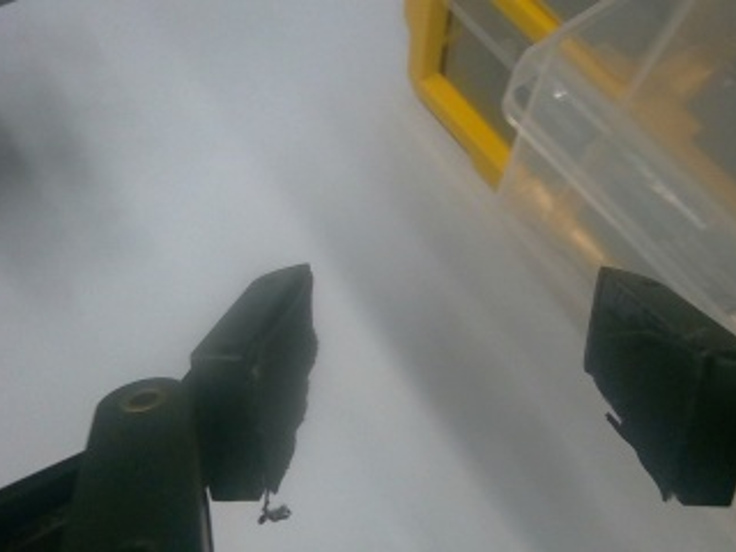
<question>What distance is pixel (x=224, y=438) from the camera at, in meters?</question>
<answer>0.072 meters</answer>
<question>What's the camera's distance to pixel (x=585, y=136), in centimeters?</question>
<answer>22.7 centimeters</answer>
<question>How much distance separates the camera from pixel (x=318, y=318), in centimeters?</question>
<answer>30.0 centimeters</answer>
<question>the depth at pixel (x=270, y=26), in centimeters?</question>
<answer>38.2 centimeters</answer>
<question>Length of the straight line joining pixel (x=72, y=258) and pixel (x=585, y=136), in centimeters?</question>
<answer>30.2 centimeters</answer>
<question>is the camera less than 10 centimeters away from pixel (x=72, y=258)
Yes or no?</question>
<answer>no</answer>
